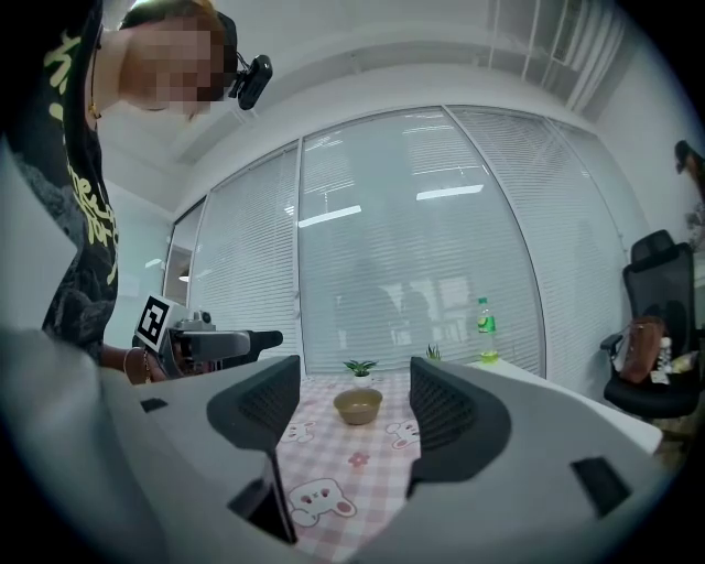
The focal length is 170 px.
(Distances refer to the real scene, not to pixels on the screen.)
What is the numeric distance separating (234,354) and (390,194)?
2.798 ft

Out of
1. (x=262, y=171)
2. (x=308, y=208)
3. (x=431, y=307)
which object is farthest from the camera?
(x=262, y=171)

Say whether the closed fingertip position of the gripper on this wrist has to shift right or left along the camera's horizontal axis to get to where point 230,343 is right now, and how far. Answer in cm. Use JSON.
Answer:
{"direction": "left", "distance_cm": 11.8}

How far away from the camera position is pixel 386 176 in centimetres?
78.6

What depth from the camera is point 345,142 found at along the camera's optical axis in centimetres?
91.0

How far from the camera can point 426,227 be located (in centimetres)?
69.1

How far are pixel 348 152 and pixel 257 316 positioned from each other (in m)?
1.104

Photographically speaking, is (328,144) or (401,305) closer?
(401,305)

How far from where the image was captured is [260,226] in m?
0.930

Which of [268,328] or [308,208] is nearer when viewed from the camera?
[268,328]

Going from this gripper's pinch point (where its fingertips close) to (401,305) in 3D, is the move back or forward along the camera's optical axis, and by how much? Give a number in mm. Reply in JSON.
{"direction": "forward", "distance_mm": 560}

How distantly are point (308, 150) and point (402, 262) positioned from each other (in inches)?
40.50

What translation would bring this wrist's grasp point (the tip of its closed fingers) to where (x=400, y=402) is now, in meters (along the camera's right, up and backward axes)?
(0.131, -0.277, -0.268)

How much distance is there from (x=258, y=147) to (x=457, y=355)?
209.5 centimetres

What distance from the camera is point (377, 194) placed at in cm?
77.8

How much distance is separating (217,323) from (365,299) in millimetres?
965

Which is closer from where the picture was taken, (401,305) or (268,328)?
(401,305)

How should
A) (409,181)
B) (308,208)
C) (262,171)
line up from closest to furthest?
(409,181) → (308,208) → (262,171)

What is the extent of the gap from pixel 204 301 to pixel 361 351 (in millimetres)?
1149

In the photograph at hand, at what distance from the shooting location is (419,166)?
0.751 m

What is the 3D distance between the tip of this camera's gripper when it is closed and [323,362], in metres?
0.681

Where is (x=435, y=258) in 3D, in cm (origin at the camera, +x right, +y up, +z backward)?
(34.8, 8.9, -66.2)

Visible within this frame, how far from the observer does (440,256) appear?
2.158 ft

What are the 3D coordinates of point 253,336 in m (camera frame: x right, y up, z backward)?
(-0.157, -0.090, -0.231)

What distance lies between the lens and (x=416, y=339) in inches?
24.71

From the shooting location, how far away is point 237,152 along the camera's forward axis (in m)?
1.263

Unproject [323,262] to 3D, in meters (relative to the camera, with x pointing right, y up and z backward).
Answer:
(-0.146, 0.079, -0.781)
